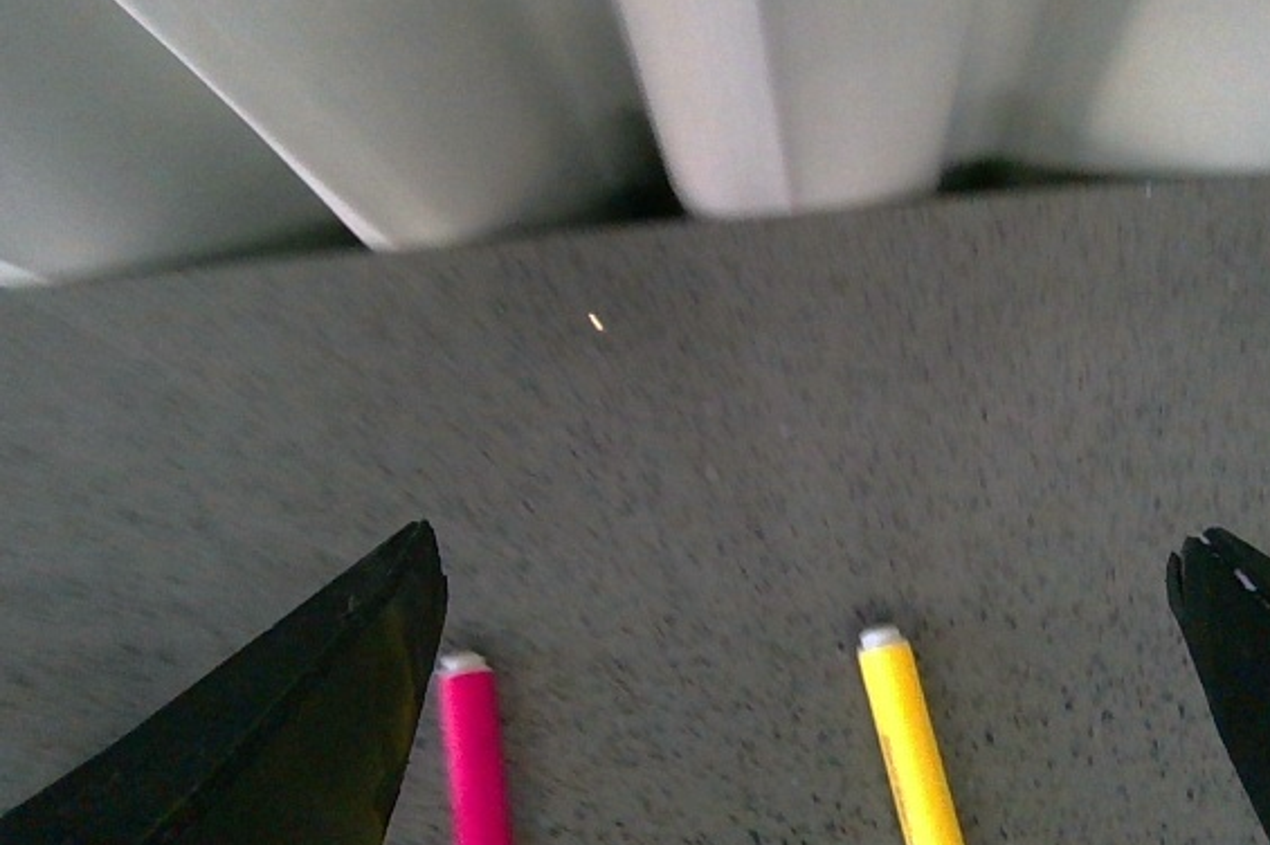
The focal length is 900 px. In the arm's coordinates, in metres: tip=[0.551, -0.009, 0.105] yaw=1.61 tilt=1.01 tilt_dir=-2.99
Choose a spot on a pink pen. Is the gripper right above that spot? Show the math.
Pink pen: at (477, 769)
Where the gripper would land: (850, 717)
Offset right in the picture ≈ -0.112 m
Offset up in the picture ≈ -0.016 m
Picture right, in the arm's axes = (cos(yaw), sin(yaw)) = (cos(1.61), sin(1.61)) = (-0.039, 0.999)
Picture up, in the arm's axes = (-sin(yaw), cos(yaw)) = (-0.999, -0.039)
Move = offset right * picture right + offset up * picture up = -0.112 * (-0.039, 0.999) + (-0.016) * (-0.999, -0.039) = (0.020, -0.111) m
Goal = tip + move = (0.551, -0.009) + (0.020, -0.111) = (0.571, -0.120) m
Length of the move = sqrt(0.020^2 + (-0.111)^2) = 0.113 m
Lined up (within 0.02 m)? 0.113 >= 0.02, so no
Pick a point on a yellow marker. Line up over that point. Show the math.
Yellow marker: at (909, 760)
Where the gripper would land: (850, 717)
Offset right in the picture ≈ 0.016 m
Offset up in the picture ≈ -0.013 m
Picture right, in the arm's axes = (cos(yaw), sin(yaw)) = (cos(1.61), sin(1.61)) = (-0.039, 0.999)
Picture up, in the arm's axes = (-sin(yaw), cos(yaw)) = (-0.999, -0.039)
Move = offset right * picture right + offset up * picture up = 0.016 * (-0.039, 0.999) + (-0.013) * (-0.999, -0.039) = (0.012, 0.016) m
Goal = tip + move = (0.551, -0.009) + (0.012, 0.016) = (0.563, 0.007) m
Length of the move = sqrt(0.012^2 + 0.016^2) = 0.02000 m
Lined up to begin with (within 0.02 m)? 0.02000 >= 0.02, so no
